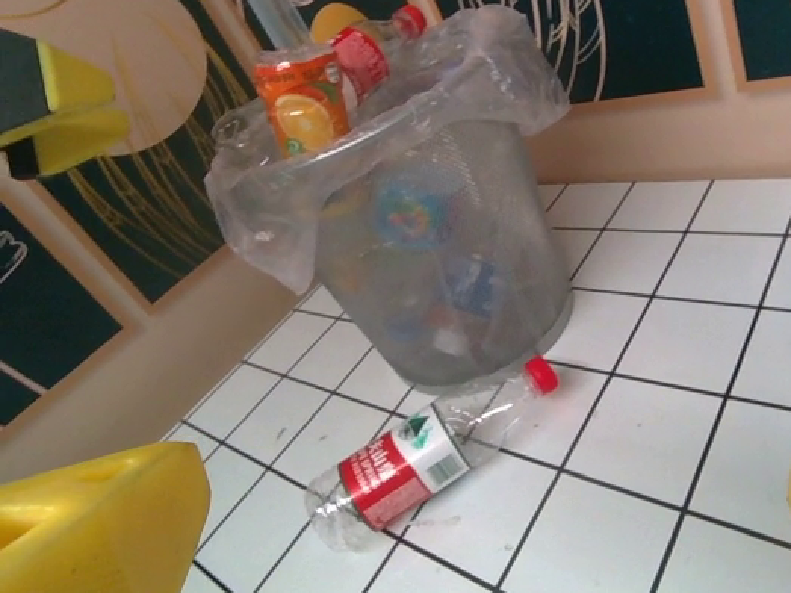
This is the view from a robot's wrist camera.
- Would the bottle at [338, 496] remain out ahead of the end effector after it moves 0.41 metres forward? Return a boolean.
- false
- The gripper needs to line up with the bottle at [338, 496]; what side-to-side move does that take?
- left by 0.116 metres
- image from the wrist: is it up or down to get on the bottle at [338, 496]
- down
